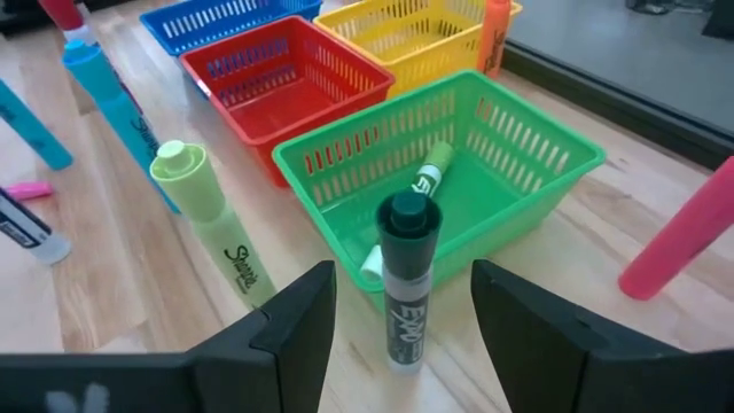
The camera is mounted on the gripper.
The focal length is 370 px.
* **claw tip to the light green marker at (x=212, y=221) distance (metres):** 0.08
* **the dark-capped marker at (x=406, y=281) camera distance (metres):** 0.12
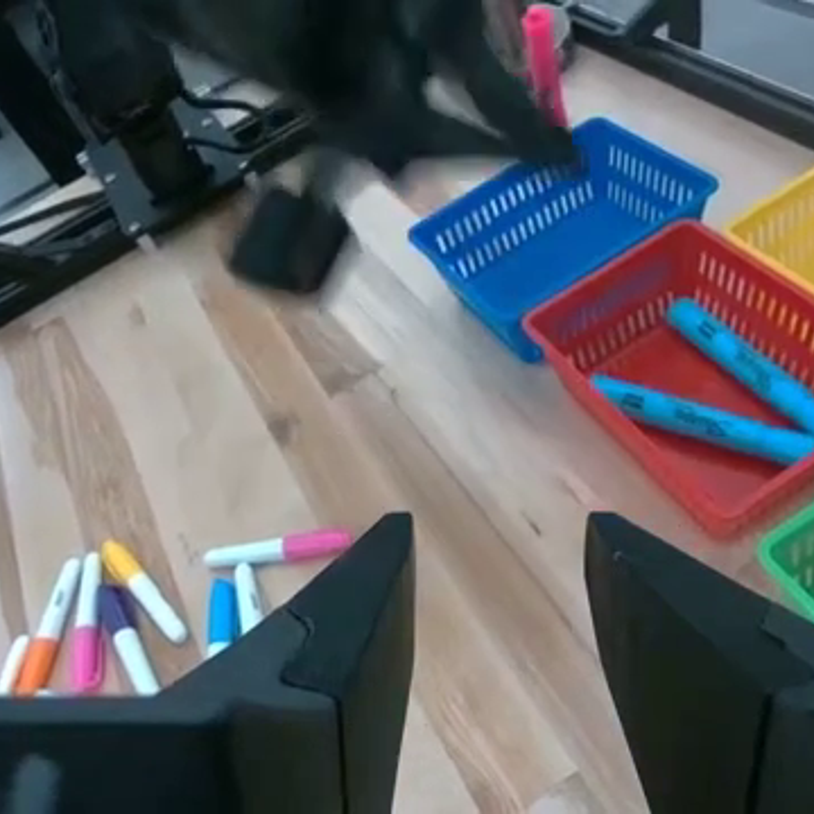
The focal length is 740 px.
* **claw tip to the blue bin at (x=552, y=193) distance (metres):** 0.42
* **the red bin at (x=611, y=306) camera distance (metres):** 0.40
